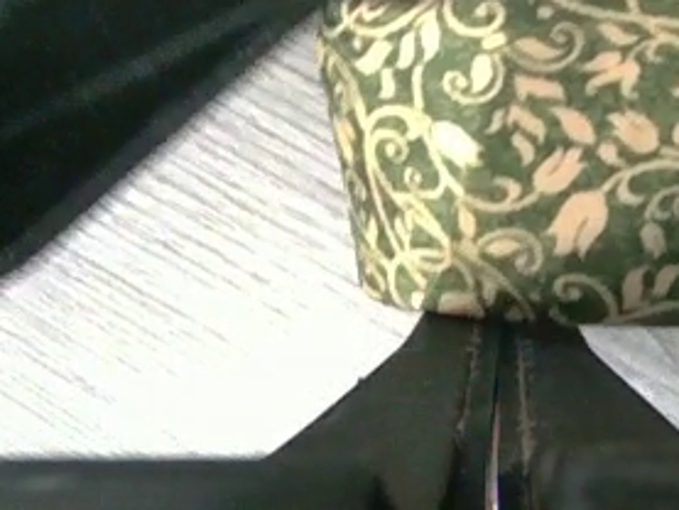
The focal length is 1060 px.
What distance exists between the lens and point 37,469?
0.04m

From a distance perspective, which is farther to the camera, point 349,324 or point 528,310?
point 349,324

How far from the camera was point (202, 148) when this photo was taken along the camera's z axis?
0.17m

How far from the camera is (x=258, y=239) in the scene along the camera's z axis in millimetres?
172

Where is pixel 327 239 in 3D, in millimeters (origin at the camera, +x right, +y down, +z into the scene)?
(-1, -3, 164)

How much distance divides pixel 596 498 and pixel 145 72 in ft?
0.28

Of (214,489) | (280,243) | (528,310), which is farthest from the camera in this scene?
(280,243)

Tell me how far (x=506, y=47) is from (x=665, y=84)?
14 mm

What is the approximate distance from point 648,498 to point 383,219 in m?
0.07

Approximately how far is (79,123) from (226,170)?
0.202 feet

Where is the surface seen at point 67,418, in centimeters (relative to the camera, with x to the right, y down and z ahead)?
(-5.0, 3.0, 21.7)

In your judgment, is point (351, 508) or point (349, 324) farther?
point (349, 324)

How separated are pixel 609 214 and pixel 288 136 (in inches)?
2.96

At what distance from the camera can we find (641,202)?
0.297ft

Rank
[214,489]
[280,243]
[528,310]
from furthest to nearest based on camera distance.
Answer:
[280,243] → [528,310] → [214,489]

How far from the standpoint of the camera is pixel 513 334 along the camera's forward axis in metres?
0.11

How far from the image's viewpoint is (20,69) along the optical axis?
0.334 feet

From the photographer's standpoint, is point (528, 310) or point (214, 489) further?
point (528, 310)

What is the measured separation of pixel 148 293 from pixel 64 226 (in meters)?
0.09

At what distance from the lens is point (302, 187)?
0.16 metres

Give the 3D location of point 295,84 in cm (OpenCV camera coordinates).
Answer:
(-0.6, -2.5, 15.5)

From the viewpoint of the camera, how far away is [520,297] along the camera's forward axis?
0.327 ft

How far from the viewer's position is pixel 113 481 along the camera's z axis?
36mm
